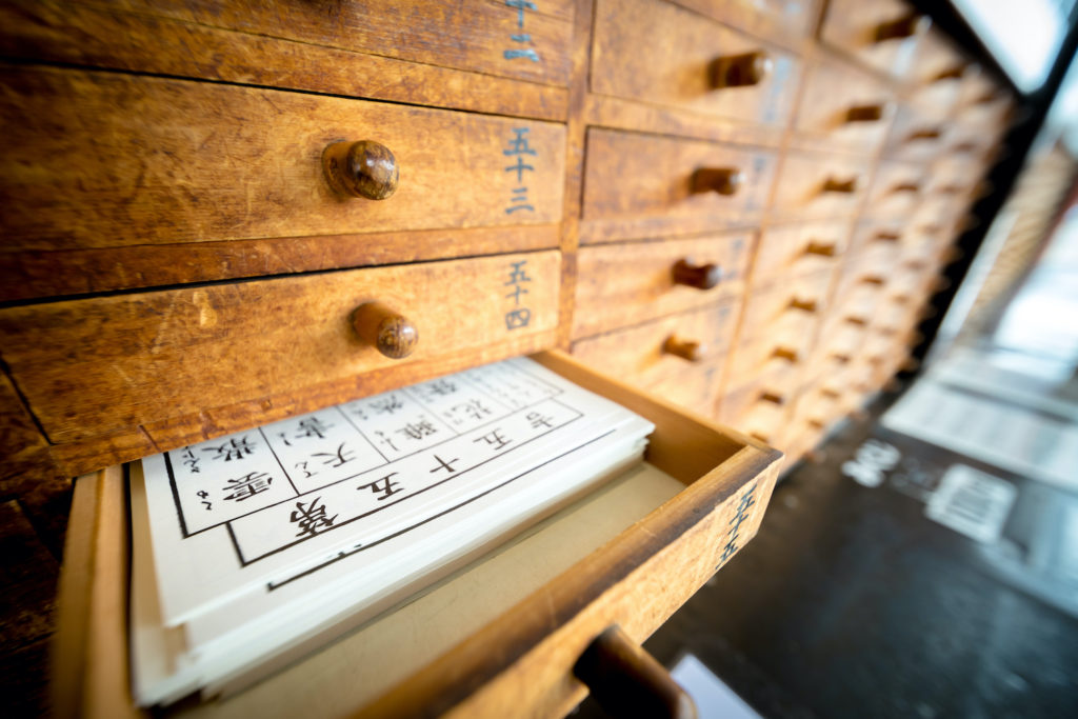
The white paper slip at (352, 519) lies at a distance from the wooden drawer at (670, 185) of about 24.8 cm.
The drawer pull knob at (361, 170) is roughly 1.9 cm across.
Looking at the drawer pull knob at (361, 170) and the wooden drawer at (670, 185), the camera sits closer to the drawer pull knob.
